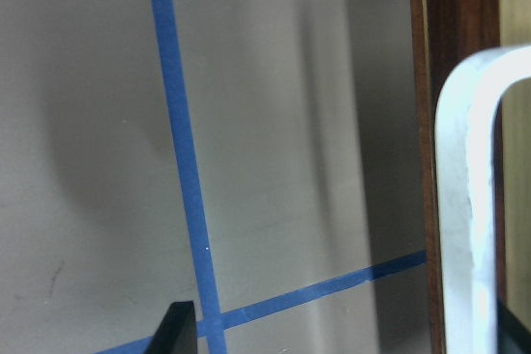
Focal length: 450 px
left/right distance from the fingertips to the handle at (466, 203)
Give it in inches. 1.3 right
